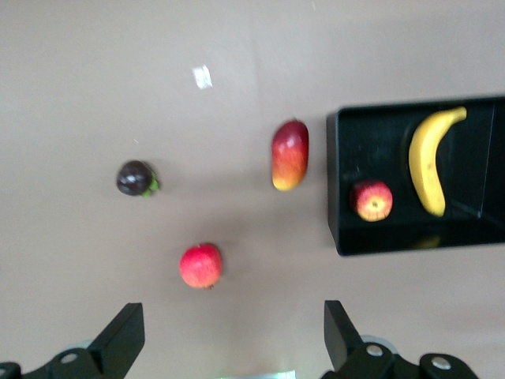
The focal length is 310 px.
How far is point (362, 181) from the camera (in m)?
0.572
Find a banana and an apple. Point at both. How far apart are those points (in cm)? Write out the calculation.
Banana: at (428, 134), depth ≈ 51.6 cm
Apple: at (371, 197), depth ≈ 51.2 cm
Difference across the image ≈ 14.6 cm
Depth difference = 51.6 − 51.2 = 0.4 cm
Distance = √(difference across the image² + depth difference²) = √(14.6² + 0.4²) = 14.6 cm
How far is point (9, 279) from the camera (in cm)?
61.3
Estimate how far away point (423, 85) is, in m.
0.529
